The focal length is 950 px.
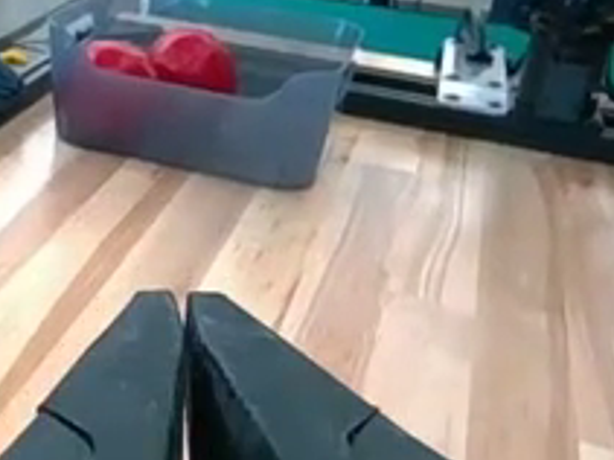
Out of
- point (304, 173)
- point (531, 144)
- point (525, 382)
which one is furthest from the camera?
point (531, 144)

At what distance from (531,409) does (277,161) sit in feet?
0.752

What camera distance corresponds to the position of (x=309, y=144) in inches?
23.41

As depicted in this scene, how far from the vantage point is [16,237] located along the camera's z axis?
497 mm

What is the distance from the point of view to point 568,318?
0.519 metres

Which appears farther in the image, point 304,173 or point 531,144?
point 531,144

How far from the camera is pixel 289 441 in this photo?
0.233 ft

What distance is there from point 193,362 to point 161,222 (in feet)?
1.504

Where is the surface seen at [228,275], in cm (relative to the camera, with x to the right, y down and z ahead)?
(-4.3, 2.3, 49.9)

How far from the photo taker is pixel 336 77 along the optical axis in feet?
1.885

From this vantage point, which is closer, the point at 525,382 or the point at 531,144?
the point at 525,382

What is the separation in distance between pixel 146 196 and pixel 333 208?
114 mm

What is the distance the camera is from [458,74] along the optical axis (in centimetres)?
80.5

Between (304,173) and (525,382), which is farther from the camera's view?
(304,173)

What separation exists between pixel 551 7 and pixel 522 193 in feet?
0.493

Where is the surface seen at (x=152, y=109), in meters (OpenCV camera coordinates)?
(-0.100, -0.078, 0.597)

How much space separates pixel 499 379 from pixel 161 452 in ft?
1.328

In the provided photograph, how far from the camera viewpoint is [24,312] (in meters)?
0.434

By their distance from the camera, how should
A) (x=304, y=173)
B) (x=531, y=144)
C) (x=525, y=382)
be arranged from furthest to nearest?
(x=531, y=144) → (x=304, y=173) → (x=525, y=382)

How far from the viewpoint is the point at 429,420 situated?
16.55 inches

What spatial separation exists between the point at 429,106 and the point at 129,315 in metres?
0.662

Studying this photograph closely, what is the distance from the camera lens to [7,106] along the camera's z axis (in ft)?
2.087

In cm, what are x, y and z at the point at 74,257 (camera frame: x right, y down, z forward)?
(-12.3, 1.5, 48.9)
